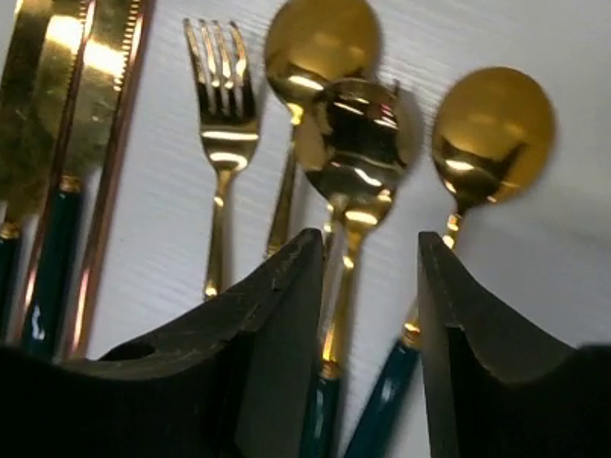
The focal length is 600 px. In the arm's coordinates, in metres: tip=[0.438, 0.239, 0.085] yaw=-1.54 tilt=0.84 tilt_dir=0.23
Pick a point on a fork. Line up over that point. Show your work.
Fork: pixel (223, 96)
Spot straight below the gripper: (415, 211)
Error right in the picture ≈ -0.072 m
Error up in the picture ≈ 0.041 m
Picture right, in the arm's axes = (cos(yaw), sin(yaw)) = (cos(-1.54), sin(-1.54)) = (0.031, -1.000)
Picture up, in the arm's axes = (-sin(yaw), cos(yaw)) = (1.000, 0.031)
Move = error right * picture right + error up * picture up = -0.072 * (0.031, -1.000) + 0.041 * (1.000, 0.031) = (0.039, 0.073) m
New position = tip + move = (0.438, 0.239) + (0.039, 0.073) = (0.477, 0.312) m
Length of the move = sqrt(0.039^2 + 0.073^2) = 0.083 m
Already lined up (within 0.02 m)? 0.083 >= 0.02, so no
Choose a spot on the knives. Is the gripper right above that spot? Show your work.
Knives: pixel (44, 82)
Spot straight below the gripper: (415, 211)
Error right in the picture ≈ -0.152 m
Error up in the picture ≈ 0.048 m
Picture right, in the arm's axes = (cos(yaw), sin(yaw)) = (cos(-1.54), sin(-1.54)) = (0.031, -1.000)
Picture up, in the arm's axes = (-sin(yaw), cos(yaw)) = (1.000, 0.031)
Move = error right * picture right + error up * picture up = -0.152 * (0.031, -1.000) + 0.048 * (1.000, 0.031) = (0.043, 0.153) m
New position = tip + move = (0.438, 0.239) + (0.043, 0.153) = (0.481, 0.392) m
Length of the move = sqrt(0.043^2 + 0.153^2) = 0.159 m
Lined up (within 0.02 m)? 0.159 >= 0.02, so no
